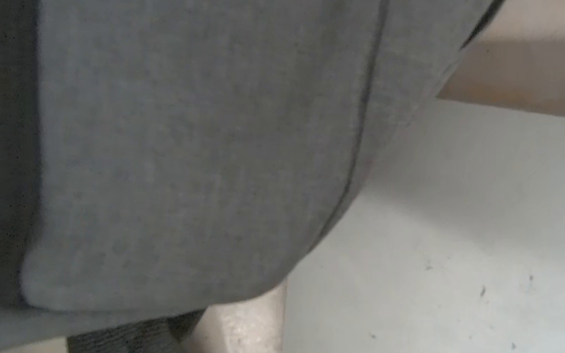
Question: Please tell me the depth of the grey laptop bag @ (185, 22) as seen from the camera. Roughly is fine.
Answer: Approximately 3 in.

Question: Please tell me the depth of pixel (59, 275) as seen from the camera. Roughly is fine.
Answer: Approximately 4 in.

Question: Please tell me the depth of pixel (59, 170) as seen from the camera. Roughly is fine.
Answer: Approximately 4 in.

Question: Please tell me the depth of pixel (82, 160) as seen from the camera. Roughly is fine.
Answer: Approximately 4 in.

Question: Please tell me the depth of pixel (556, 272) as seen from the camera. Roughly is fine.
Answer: Approximately 5 in.

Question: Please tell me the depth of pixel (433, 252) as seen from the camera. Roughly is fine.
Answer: Approximately 6 in.

